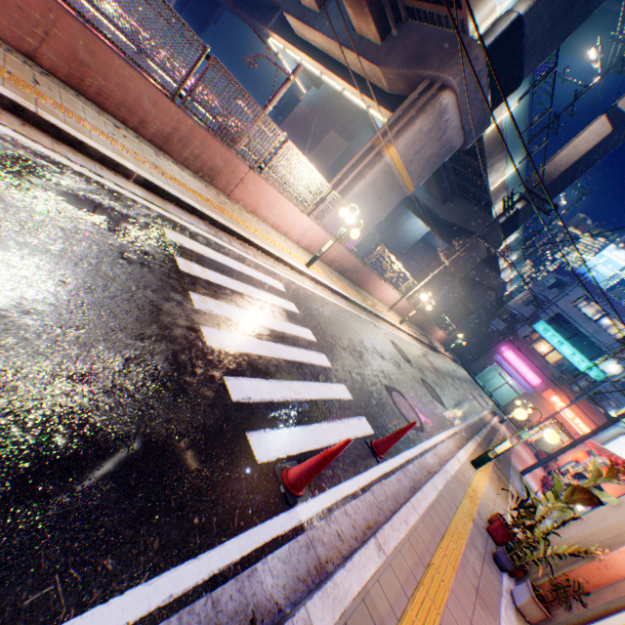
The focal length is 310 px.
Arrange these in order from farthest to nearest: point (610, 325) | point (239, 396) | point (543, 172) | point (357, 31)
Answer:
1. point (610, 325)
2. point (543, 172)
3. point (357, 31)
4. point (239, 396)

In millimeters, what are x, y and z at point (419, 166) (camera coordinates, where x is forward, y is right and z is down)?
(13883, 4751, -6486)

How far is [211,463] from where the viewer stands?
276cm

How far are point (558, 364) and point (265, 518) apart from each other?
41629mm

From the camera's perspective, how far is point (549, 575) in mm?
4824

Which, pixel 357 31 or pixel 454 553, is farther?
pixel 357 31

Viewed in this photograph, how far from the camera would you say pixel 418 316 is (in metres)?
23.7

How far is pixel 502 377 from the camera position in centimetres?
3638

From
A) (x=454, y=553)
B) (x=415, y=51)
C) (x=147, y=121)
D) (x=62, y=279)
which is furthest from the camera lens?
(x=415, y=51)

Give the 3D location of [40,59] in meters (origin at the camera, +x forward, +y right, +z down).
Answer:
(5.20, -4.53, -4.22)

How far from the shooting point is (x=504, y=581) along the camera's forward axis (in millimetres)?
4988

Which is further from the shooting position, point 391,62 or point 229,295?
point 391,62

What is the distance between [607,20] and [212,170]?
1260 inches

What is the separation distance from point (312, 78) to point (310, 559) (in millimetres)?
35470

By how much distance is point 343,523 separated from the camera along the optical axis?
11.3ft

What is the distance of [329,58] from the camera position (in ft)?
55.9

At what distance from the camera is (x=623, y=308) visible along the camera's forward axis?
31812 millimetres

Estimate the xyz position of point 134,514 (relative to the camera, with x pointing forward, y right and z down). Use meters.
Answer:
(2.06, -1.18, 1.33)

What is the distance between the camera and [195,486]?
98.6 inches

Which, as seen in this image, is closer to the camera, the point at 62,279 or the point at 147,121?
the point at 62,279

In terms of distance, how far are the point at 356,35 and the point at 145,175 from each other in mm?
14281

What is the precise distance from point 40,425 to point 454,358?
36509 millimetres

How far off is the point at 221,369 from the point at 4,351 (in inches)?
76.4
